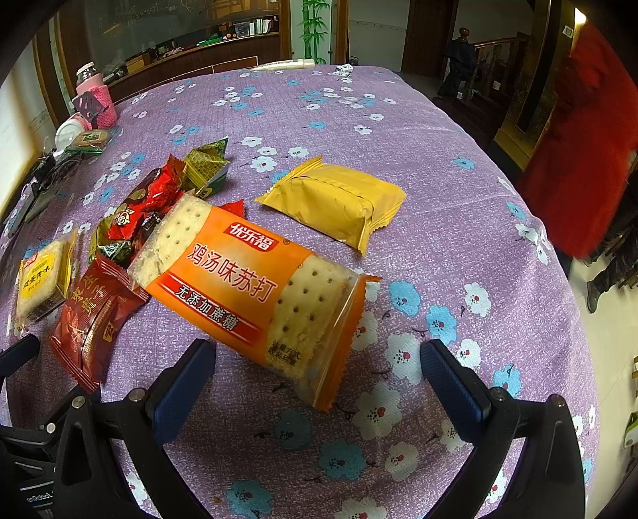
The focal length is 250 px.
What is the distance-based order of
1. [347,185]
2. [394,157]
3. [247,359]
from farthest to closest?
[394,157] → [347,185] → [247,359]

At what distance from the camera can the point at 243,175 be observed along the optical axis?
0.603 ft

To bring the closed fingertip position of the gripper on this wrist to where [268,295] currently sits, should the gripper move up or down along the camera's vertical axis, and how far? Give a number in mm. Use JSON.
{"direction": "up", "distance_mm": 25}

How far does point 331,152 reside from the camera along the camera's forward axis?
0.657 feet

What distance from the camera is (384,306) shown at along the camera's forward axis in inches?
4.80

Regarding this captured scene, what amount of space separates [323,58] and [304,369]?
1370 millimetres

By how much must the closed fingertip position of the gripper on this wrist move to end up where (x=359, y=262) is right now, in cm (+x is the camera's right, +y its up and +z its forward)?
(2.2, 4.0, 0.8)

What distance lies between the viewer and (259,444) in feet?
0.279

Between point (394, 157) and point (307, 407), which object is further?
point (394, 157)

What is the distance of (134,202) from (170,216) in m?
0.088

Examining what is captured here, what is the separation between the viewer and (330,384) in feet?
0.303

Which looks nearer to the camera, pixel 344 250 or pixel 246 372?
pixel 246 372

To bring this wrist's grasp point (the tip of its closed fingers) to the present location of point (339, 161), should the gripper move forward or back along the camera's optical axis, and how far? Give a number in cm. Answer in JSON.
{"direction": "forward", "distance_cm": 6.3}

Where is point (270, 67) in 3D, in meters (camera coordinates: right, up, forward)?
(-0.102, 0.433, 0.389)

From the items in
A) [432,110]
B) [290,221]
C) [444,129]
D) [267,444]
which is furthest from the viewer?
[432,110]

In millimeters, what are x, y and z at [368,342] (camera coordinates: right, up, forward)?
(24, -35, 112)

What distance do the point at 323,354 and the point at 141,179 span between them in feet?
0.799

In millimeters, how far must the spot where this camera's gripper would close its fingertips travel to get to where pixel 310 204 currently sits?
74

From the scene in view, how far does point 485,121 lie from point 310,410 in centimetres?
278.6

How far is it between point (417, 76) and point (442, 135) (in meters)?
4.399

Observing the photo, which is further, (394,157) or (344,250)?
(394,157)

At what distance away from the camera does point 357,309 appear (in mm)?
104

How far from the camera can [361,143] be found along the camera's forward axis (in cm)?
20.9

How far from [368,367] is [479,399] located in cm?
5.5

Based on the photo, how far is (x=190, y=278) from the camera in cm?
10.2

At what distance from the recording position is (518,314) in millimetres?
110

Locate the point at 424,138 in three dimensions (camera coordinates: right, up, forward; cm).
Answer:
(11.4, 14.0, 21.8)
